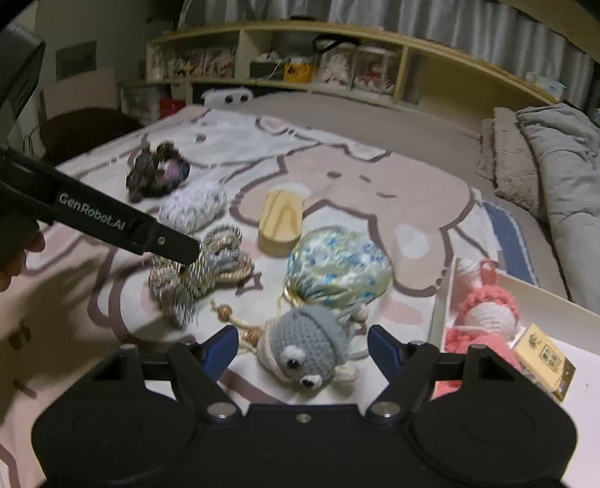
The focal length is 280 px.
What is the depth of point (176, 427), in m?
0.046
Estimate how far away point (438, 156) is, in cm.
62.8
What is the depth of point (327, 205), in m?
0.347
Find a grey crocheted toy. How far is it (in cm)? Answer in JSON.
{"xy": [303, 348], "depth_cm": 15.5}
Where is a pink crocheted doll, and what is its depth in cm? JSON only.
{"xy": [488, 314], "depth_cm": 18.4}
